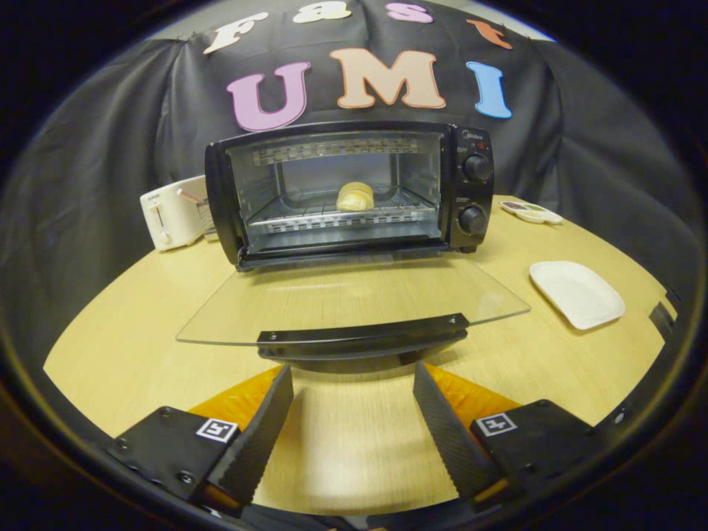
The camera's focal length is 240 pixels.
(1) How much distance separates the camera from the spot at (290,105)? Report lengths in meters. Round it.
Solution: 0.57 meters
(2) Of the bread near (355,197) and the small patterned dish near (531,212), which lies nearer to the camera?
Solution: the bread
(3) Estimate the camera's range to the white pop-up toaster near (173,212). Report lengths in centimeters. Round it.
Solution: 39 centimeters
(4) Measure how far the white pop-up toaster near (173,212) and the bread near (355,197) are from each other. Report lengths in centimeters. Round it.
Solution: 40 centimeters
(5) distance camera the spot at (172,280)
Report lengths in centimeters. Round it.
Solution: 32 centimeters
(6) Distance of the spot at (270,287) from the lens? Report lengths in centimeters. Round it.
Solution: 28 centimeters
